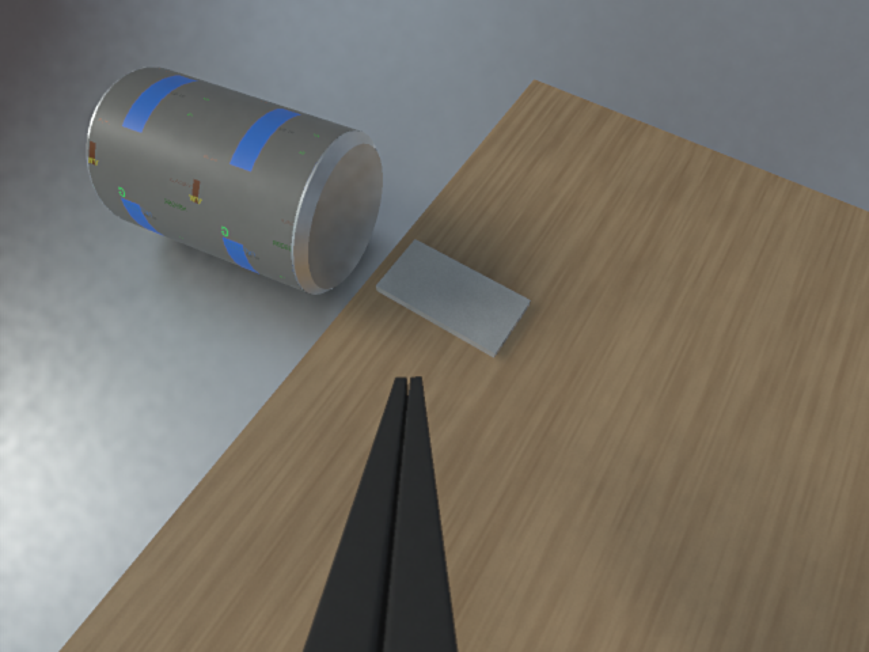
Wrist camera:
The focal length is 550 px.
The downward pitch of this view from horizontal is 61°.
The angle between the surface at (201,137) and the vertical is 73°.
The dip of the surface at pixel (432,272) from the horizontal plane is 0°.
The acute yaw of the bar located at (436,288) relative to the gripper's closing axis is 35°.
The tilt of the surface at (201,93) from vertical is 71°.
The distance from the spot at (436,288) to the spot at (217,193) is 10cm.
